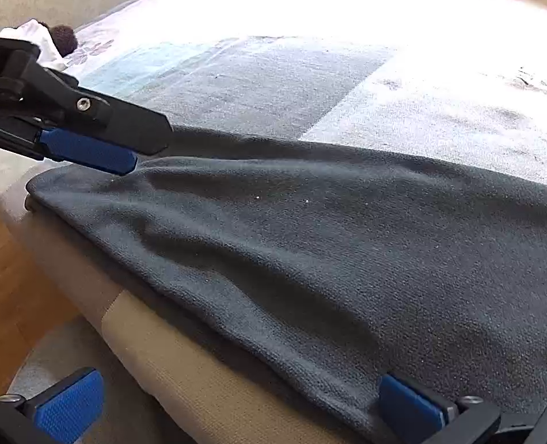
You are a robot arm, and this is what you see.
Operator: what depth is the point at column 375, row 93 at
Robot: 302 millimeters
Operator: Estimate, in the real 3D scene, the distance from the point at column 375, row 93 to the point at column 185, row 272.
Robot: 194 millimeters
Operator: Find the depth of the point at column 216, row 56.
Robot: 447 millimeters
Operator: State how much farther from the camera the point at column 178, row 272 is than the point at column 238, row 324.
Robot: 33 millimeters
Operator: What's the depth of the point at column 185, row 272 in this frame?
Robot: 207 millimeters
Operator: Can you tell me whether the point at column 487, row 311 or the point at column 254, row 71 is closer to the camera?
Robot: The point at column 487, row 311
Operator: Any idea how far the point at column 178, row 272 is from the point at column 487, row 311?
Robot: 143 millimeters
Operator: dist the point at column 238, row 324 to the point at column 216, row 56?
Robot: 357 millimeters
